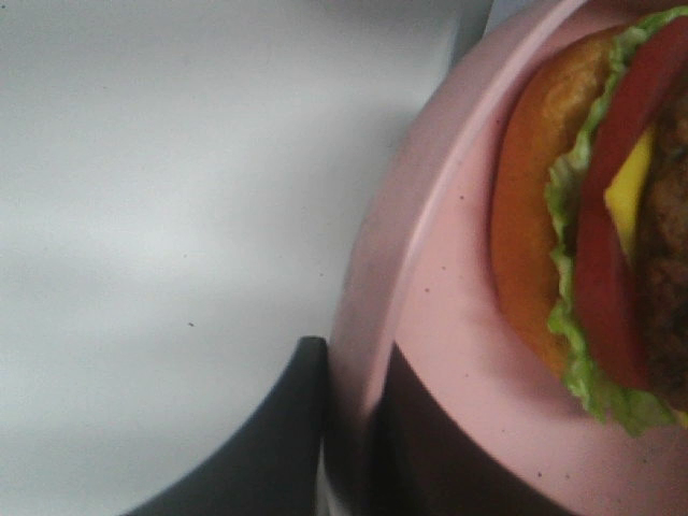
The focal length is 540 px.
- point (58, 142) depth from viewpoint: 18.2 cm
- camera-to-point (258, 497) distance: 6.0 cm
- nearest to cam (point (216, 360)|point (340, 419)): point (340, 419)
- point (198, 186) compared to point (517, 251), nearer: point (517, 251)
- point-to-point distance point (216, 360)–point (198, 186): 7.2 cm
- point (48, 312) z-depth: 18.4 cm
- 3D distance between point (517, 251) and point (58, 142): 15.1 cm
